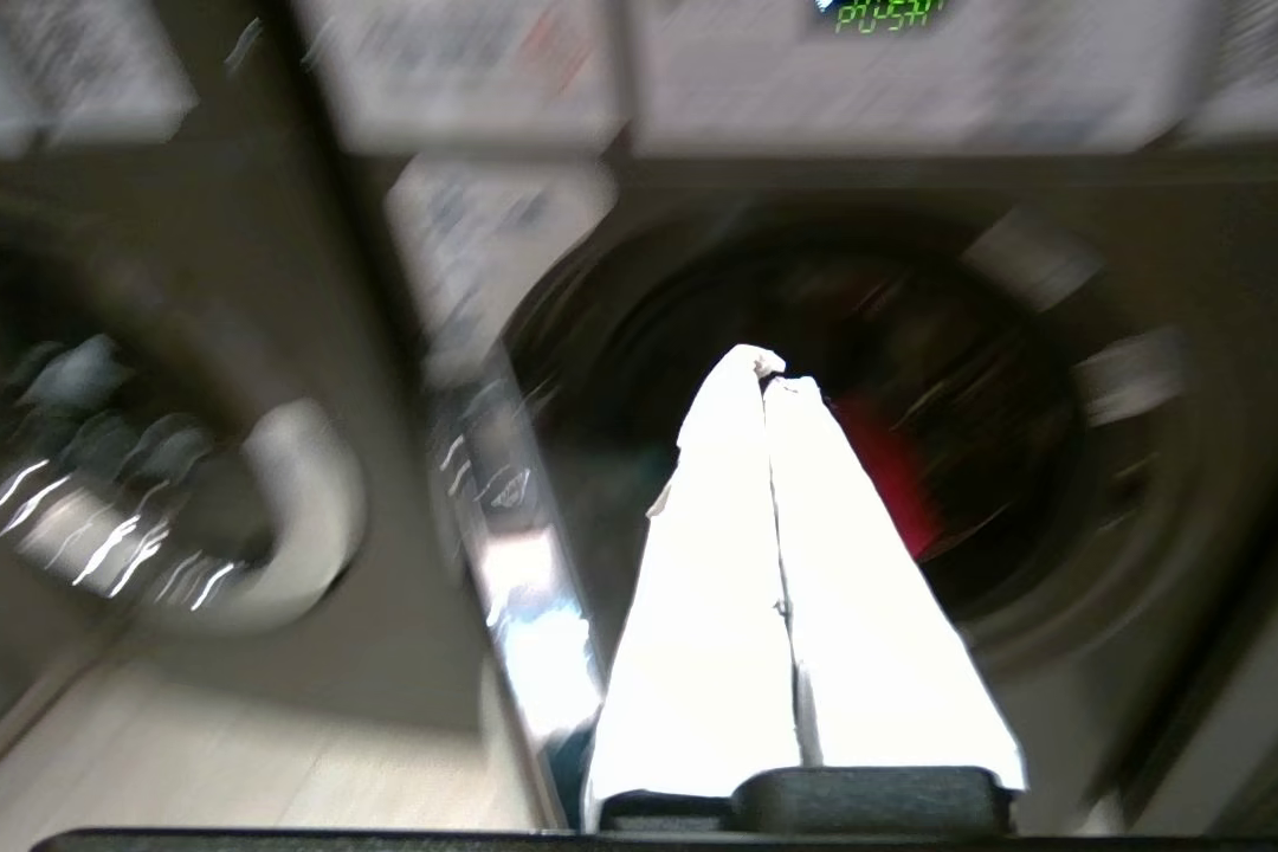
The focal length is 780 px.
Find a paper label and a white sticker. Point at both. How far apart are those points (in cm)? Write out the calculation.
Paper label: pixel (1028, 75), depth ≈ 38.4 cm
White sticker: pixel (445, 69), depth ≈ 42.5 cm
Difference in the image plane ≈ 30.4 cm
Depth difference = 42.5 − 38.4 = 4.1 cm
Straight-line distance = √(difference in the image plane² + depth difference²) = √(30.4² + 4.1²) = 30.7 cm
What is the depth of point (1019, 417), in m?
0.550
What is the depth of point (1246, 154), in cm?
40.2
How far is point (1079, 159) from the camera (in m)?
0.411
